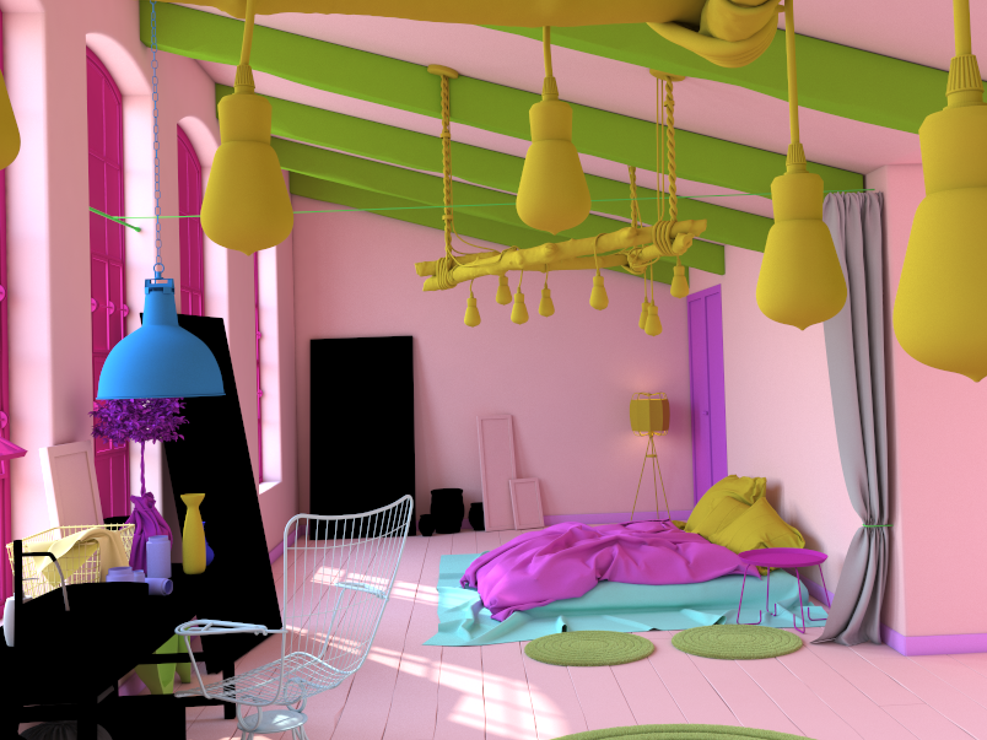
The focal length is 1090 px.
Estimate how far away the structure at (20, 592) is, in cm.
393.5
